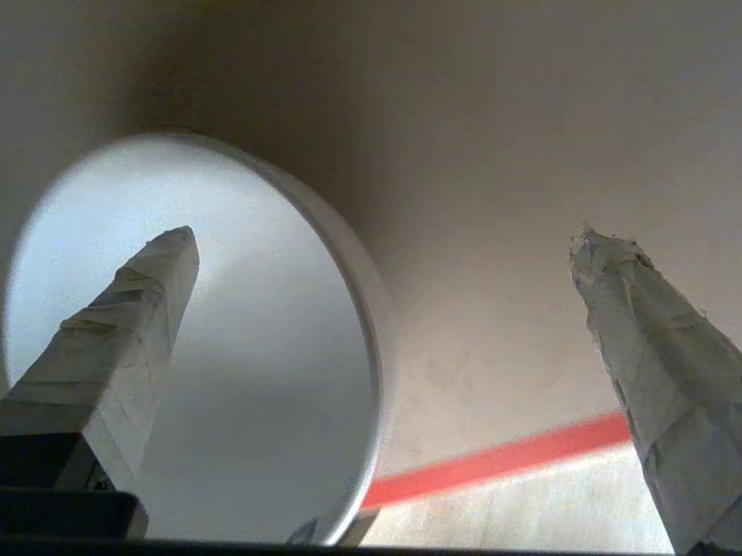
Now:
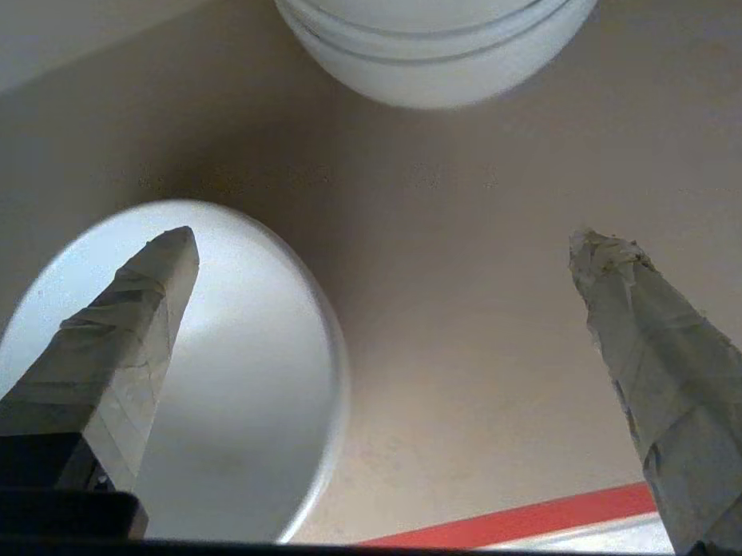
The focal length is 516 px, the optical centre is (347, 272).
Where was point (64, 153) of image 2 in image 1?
[30, 88]
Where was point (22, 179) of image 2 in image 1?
[0, 128]
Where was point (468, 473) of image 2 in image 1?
[553, 382]
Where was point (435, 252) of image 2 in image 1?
[480, 124]
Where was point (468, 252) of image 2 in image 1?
[523, 115]
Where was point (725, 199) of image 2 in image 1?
out of view
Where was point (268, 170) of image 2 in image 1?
[256, 57]
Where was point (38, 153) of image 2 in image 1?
[5, 94]
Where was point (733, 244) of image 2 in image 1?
out of view
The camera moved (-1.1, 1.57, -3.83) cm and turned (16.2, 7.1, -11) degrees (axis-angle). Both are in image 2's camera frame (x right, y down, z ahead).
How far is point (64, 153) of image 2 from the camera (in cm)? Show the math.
In image 1: (30, 88)
Lens distortion: small
With the camera's turn undone = (30, 88) rotated by (-16.2, -7.1, 11) degrees = (-8, 170)
Shift in x = -8 - 64 = -72 px
Pixels from centre = -8 - 347 = -355 px
Depth = (focal length * move right - pixels from centre * move ahead) / shift = (516 * (-1.1) - (-355) * (-3.83)) / (-72) = (-567.6 - 1359.65) / (-72) = -1927.25 / (-72) = 26.8 cm
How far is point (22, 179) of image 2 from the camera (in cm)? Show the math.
In image 1: (0, 128)
Lens distortion: small
With the camera's turn undone = (0, 128) rotated by (-16.2, -7.1, 11) degrees = (-55, 200)
Shift in x = -55 - 22 = -77 px
Pixels from centre = -55 - 347 = -402 px
Depth = (focal length * move right - pixels from centre * move ahead) / shift = (516 * (-1.1) - (-402) * (-3.83)) / (-77) = (-567.6 - 1539.66) / (-77) = -2107.26 / (-77) = 27.4 cm
